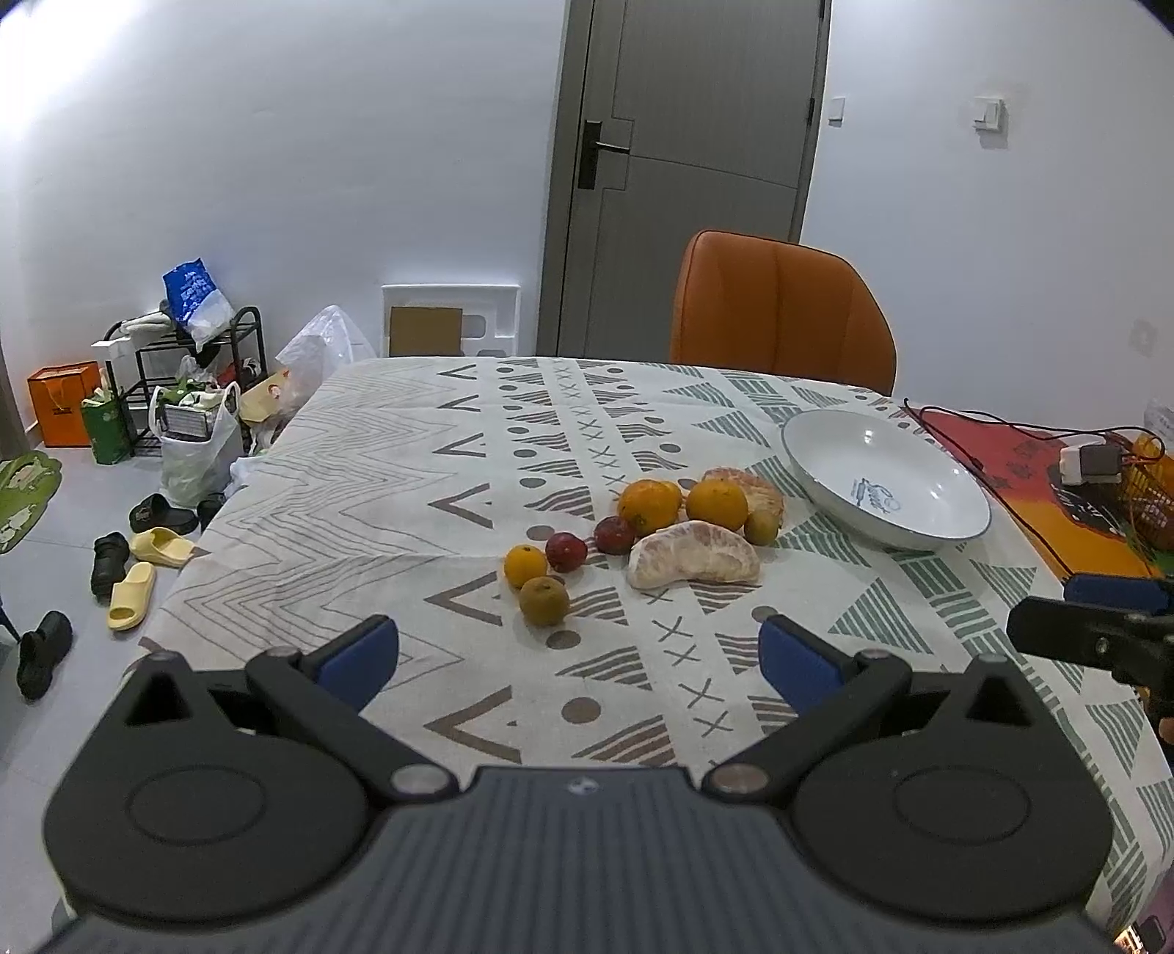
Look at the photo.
between the brownish fruit at column 544, row 601 and the peeled pomelo segment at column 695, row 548, the smaller one irl is the brownish fruit.
Along the camera's depth axis, the rack at column 246, row 323 relative to the brownish fruit at column 544, row 601 is farther.
Pushing the white bowl at column 874, row 475 to the rack at column 246, row 323 moves it, in depth from the camera, farther
The way the rack at column 246, row 323 must go, vertically in the frame, to land at the white bowl at column 874, row 475 is down.
compared to the rack at column 246, row 323, the small dark red fruit at column 564, row 548 is more to the right in this shot.
In this photo, the way the white bowl at column 874, row 475 must go, left or right, to reach the peeled pomelo segment is left.
